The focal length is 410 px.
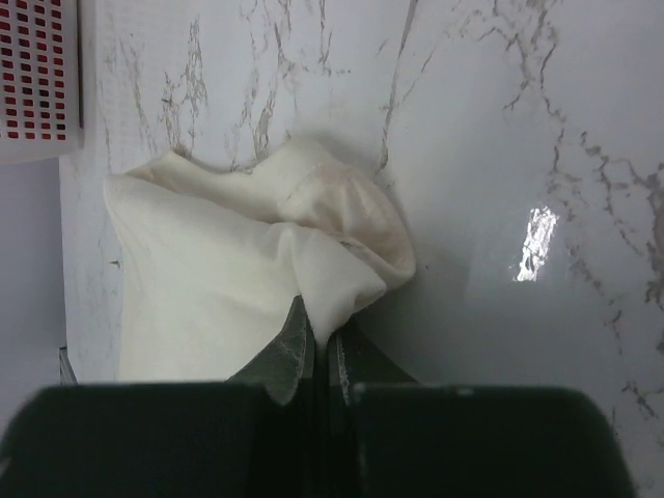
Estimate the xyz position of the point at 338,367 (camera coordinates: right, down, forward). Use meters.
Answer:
(0.002, 0.024, 0.084)

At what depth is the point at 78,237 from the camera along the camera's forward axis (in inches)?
19.89

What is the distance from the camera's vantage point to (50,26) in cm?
38.1

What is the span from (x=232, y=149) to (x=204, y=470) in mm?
190

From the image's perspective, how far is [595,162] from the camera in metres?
0.088

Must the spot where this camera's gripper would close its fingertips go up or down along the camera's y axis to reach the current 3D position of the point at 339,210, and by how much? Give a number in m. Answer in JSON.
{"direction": "up", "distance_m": 0.035}

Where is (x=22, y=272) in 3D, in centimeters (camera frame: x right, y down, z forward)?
(-48.8, 3.5, 63.6)

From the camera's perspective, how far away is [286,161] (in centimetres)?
16.0

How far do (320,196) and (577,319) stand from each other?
87 millimetres

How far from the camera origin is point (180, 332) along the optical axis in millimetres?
235

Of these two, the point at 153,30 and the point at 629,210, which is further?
the point at 153,30

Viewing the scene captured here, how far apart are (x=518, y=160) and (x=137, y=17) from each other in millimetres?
299

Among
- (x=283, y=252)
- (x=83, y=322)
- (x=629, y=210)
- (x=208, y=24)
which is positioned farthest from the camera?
(x=83, y=322)

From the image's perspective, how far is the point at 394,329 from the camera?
0.135 m

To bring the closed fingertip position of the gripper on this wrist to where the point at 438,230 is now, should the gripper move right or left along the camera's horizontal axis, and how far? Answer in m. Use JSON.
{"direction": "right", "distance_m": 0.034}

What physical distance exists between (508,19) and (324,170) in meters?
0.071

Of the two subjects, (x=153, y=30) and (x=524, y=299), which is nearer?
(x=524, y=299)

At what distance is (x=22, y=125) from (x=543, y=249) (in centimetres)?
46.8

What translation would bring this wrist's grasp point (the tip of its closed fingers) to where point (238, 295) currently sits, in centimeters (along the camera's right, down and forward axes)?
(-4.0, 0.0, 3.4)

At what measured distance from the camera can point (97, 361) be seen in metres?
0.494

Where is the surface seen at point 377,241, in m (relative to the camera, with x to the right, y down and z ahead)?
(0.015, -0.003, 0.132)

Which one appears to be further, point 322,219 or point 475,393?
point 322,219

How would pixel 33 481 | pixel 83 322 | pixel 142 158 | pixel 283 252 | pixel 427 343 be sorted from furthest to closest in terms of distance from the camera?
pixel 83 322, pixel 142 158, pixel 283 252, pixel 427 343, pixel 33 481

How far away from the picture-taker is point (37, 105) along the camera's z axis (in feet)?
1.286

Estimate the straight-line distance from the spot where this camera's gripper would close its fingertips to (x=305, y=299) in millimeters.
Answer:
24

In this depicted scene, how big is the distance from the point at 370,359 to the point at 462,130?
2.63 inches

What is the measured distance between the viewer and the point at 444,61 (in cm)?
11.3
